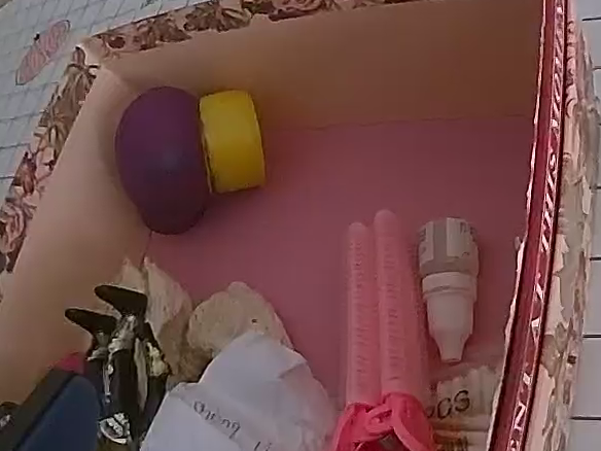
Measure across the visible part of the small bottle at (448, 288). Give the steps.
Real span ≈ 5.0 cm
Opposite edges: (448, 217), (448, 362)
Apparent span = 362 - 217 = 145 px
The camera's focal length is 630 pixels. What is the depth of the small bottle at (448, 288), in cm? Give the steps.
Distance from the camera = focal length * real span / apparent span = 630 * 5.0 / 145 = 21.7 cm
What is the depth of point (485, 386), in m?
0.197
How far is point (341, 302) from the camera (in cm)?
23.9
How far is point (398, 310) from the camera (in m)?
0.209
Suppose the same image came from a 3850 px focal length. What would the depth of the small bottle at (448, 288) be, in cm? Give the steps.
Distance from the camera = focal length * real span / apparent span = 3850 * 5.0 / 145 = 132.8 cm
